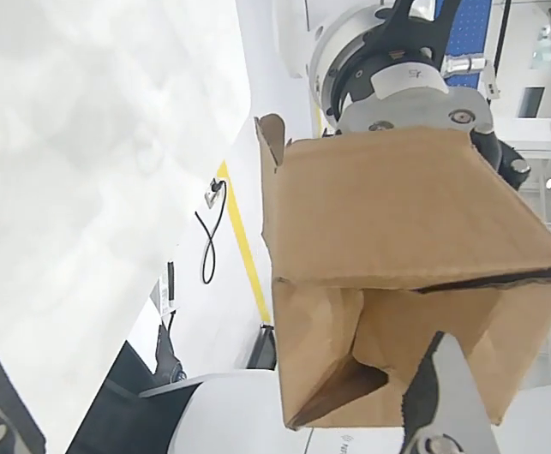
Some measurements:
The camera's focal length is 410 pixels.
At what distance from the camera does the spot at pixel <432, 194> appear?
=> Around 5.8 in
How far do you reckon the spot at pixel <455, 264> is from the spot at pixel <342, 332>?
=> Around 1.8 in
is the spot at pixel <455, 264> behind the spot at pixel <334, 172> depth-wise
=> Nope
